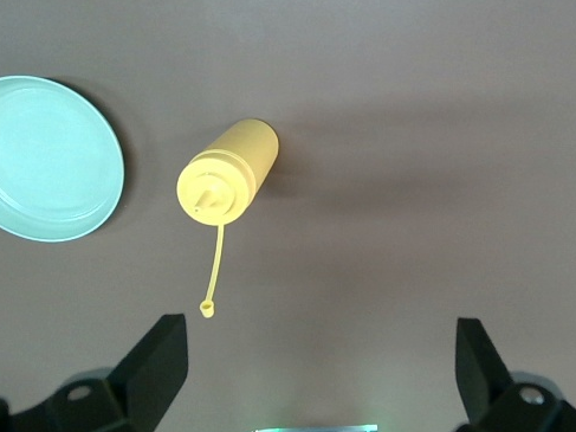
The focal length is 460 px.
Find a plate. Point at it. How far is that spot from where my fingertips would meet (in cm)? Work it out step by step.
Where the fingertips would meet: pixel (326, 327), depth ≈ 16.4 cm
Plate: pixel (50, 169), depth ≈ 54.6 cm
Forward = object depth - fingertip depth = 54.6 - 16.4 = 38.2 cm
Right of the fingertips ≈ -35.8 cm
Down from the fingertips ≈ -4.9 cm
Distance = √(forward² + right² + down²) = √(38.2² + (-35.8)² + (-4.9)²) = 52.6 cm
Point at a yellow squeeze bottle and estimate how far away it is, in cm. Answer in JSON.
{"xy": [218, 185], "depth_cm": 37.9}
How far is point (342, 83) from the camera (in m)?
0.525
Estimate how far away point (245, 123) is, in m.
0.511
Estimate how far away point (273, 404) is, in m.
0.651
